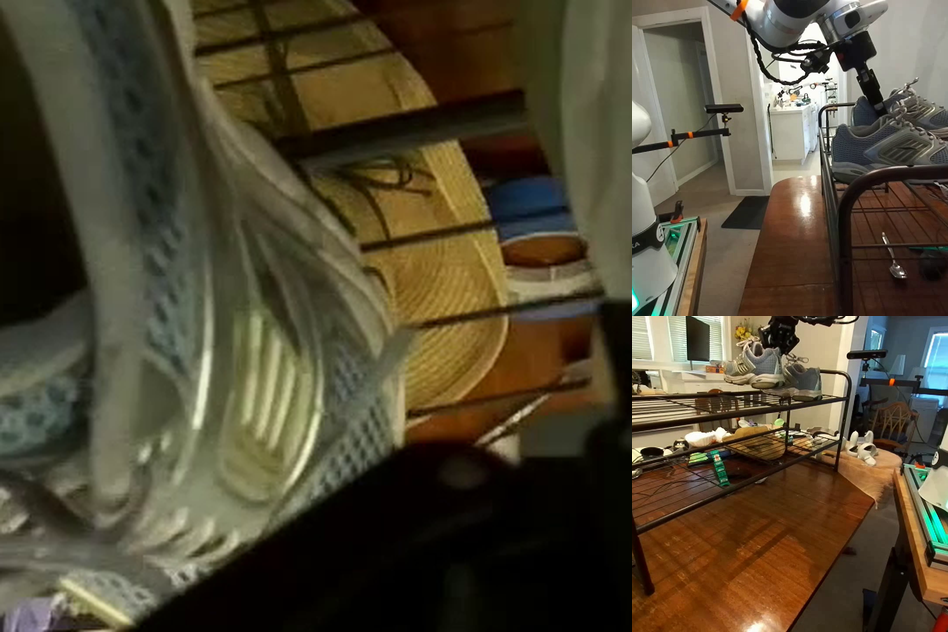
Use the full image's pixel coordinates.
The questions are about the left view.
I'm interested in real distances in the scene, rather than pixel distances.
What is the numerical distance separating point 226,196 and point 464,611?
3.57 inches

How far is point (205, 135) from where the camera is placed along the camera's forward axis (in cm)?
18.9

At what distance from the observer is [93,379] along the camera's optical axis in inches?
6.36

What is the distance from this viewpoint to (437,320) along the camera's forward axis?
670 mm

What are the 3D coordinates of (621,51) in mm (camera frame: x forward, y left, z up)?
(151, -37, 32)

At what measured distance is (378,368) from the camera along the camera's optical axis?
0.864 ft

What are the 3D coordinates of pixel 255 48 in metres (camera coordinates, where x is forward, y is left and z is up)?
(0.565, 0.026, 0.118)

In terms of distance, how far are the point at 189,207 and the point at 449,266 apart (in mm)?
483

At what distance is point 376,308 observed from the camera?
0.901 feet

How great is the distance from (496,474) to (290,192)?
0.137 meters

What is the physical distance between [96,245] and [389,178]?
1.475 ft

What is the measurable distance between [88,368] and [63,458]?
0.012 metres

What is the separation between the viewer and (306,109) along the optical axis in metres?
0.579

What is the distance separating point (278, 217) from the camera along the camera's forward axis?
0.235 m

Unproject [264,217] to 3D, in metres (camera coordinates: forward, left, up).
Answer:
(0.220, 0.008, 0.017)

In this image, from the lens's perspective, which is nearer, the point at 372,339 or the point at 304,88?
the point at 372,339

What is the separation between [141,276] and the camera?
0.522 ft

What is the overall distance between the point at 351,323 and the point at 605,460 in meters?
0.134

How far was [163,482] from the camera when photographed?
0.171 m
